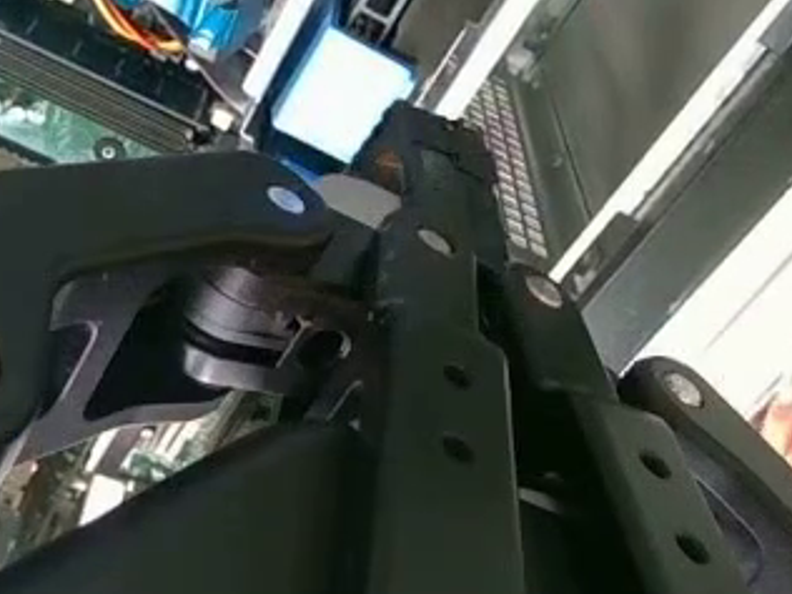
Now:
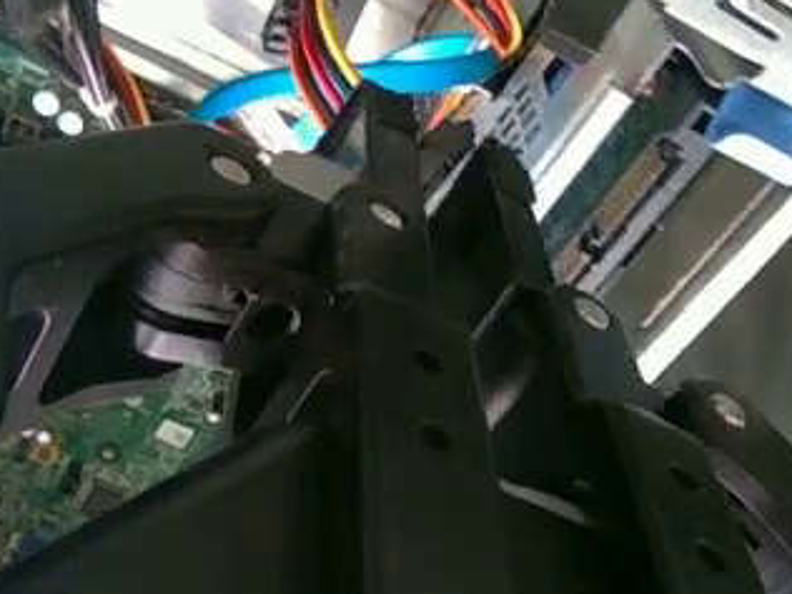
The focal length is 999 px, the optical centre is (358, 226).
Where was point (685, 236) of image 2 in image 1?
out of view
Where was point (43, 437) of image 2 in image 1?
out of view
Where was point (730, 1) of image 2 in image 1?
out of view
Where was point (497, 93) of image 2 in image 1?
out of view
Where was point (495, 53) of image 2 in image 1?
out of view
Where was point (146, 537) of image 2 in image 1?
on the gripper
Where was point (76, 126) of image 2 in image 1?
out of view
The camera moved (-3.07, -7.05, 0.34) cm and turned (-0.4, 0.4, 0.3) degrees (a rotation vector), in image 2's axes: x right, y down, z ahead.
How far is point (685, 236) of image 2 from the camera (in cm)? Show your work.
Match in image 1: out of view, so can't triangulate
Depth by eye: about 18.6 cm
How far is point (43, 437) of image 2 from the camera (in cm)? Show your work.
Match in image 1: out of view, so can't triangulate
Depth by eye: about 39.7 cm
